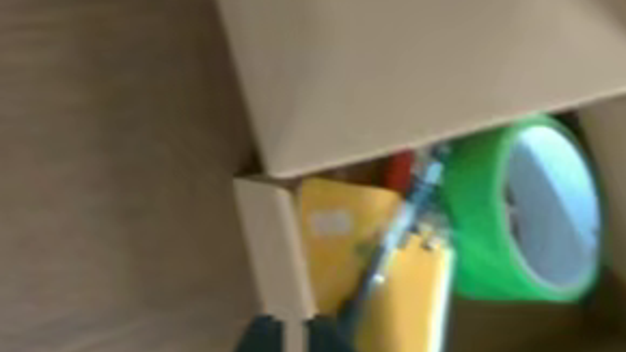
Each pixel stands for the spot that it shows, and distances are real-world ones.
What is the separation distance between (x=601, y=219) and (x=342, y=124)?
17.5cm

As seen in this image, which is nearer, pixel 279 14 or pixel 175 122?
pixel 279 14

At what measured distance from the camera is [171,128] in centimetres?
35.7

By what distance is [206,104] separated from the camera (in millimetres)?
361

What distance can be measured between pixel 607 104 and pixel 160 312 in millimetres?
247

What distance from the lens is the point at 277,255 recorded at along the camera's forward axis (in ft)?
0.99

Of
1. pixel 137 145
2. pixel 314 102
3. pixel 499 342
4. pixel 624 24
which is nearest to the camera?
pixel 314 102

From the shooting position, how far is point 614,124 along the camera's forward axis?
1.154ft

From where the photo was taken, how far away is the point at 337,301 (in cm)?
34.5

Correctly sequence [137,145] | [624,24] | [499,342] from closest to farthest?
1. [624,24]
2. [137,145]
3. [499,342]

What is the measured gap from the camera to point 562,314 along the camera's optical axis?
1.366 ft

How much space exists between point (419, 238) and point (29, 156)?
19.1 centimetres

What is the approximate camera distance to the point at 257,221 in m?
0.33

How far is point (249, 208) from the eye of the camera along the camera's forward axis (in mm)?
338

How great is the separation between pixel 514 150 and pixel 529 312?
0.10m

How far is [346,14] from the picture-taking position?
0.29 metres

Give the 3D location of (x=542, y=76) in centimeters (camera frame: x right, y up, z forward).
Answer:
(10.0, 4.4, 30.4)

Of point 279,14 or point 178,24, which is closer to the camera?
point 279,14

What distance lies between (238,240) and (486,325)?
5.87 inches

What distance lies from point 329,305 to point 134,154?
0.399 ft

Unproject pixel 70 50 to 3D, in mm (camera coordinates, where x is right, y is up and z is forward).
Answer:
(-121, 63, 342)

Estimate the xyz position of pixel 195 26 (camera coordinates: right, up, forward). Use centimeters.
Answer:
(-6.1, 7.8, 35.9)

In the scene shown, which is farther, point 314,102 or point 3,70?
point 3,70
